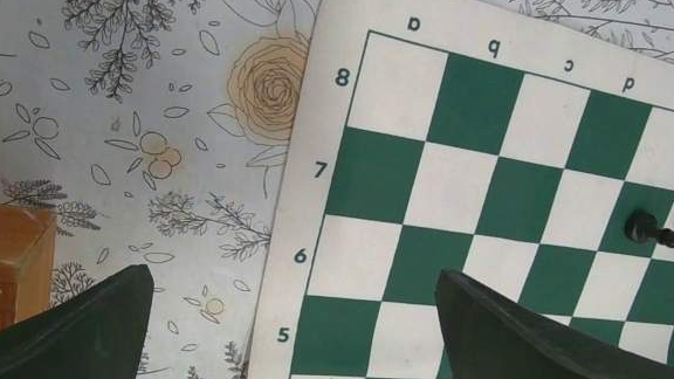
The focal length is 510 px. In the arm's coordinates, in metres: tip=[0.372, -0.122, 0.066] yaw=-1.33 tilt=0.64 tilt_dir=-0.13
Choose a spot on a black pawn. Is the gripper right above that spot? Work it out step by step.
Black pawn: pixel (642, 229)
Spot straight below the gripper: (258, 221)
Error right in the image ≈ 0.191 m
Error up in the image ≈ -0.016 m
Image right, in the arm's axes = (cos(yaw), sin(yaw)) = (cos(-1.33), sin(-1.33)) = (0.238, -0.971)
Image up, in the arm's axes = (-sin(yaw), cos(yaw)) = (0.971, 0.238)
Move = error right × image right + error up × image up = 0.191 × (0.238, -0.971) + (-0.016) × (0.971, 0.238) = (0.030, -0.189) m
Goal = tip + move = (0.372, -0.122) + (0.030, -0.189) = (0.402, -0.311) m
Length of the move = √(0.030² + (-0.189)²) = 0.191 m
Lined up (within 0.02 m)? 0.191 ≥ 0.02, so no
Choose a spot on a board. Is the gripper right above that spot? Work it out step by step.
Board: pixel (495, 132)
Spot straight below the gripper: (258, 221)
Error right in the image ≈ 0.104 m
Error up in the image ≈ 0.033 m
Image right, in the arm's axes = (cos(yaw), sin(yaw)) = (cos(-1.33), sin(-1.33)) = (0.238, -0.971)
Image up, in the arm's axes = (-sin(yaw), cos(yaw)) = (0.971, 0.238)
Move = error right × image right + error up × image up = 0.104 × (0.238, -0.971) + 0.033 × (0.971, 0.238) = (0.057, -0.093) m
Goal = tip + move = (0.372, -0.122) + (0.057, -0.093) = (0.429, -0.215) m
Length of the move = √(0.057² + (-0.093)²) = 0.109 m
Lined up (within 0.02 m)? 0.109 ≥ 0.02, so no
